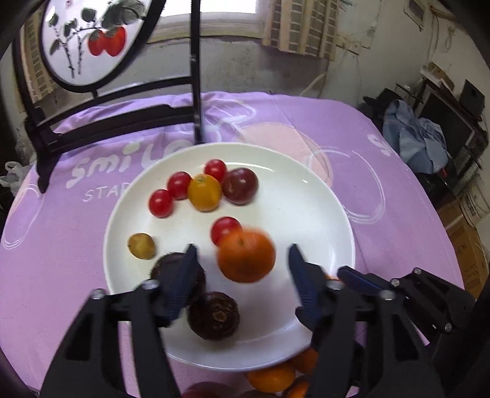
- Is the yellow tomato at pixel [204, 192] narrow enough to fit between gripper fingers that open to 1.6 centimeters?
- no
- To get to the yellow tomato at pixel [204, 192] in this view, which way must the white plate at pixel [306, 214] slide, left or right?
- left
